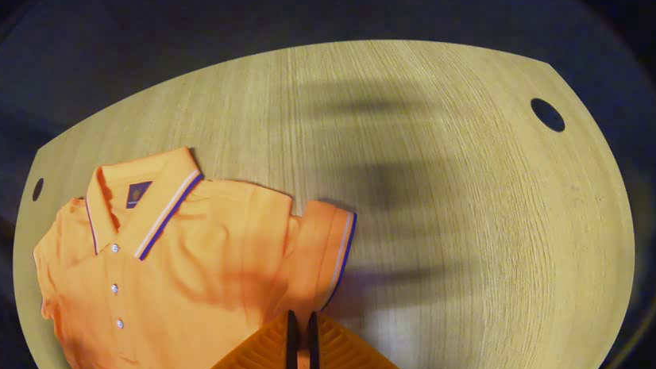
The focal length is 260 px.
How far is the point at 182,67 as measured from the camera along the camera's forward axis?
0.28 metres

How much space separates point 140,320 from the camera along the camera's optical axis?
151mm

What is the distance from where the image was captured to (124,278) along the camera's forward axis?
16.9 cm

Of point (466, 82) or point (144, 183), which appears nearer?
point (144, 183)

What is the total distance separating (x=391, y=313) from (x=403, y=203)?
93mm

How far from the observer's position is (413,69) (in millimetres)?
254

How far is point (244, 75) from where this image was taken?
0.27 meters

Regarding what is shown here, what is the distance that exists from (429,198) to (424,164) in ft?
0.11

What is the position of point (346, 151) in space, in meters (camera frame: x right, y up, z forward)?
(0.016, 0.032, 0.213)

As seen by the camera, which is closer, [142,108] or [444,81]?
[444,81]

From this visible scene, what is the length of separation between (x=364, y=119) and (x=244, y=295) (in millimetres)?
196

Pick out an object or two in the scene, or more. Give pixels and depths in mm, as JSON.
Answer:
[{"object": "tabletop", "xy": [462, 233], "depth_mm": 174}, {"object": "orange shirt", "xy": [168, 273], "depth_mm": 170}]

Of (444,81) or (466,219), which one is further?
(444,81)

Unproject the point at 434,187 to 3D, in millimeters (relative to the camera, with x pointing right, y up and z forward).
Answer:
(85, -1, 192)

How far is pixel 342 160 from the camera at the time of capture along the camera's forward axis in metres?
0.21

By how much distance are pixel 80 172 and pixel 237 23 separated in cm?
32.5

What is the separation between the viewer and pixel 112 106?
0.991 ft

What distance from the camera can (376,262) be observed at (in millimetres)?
172
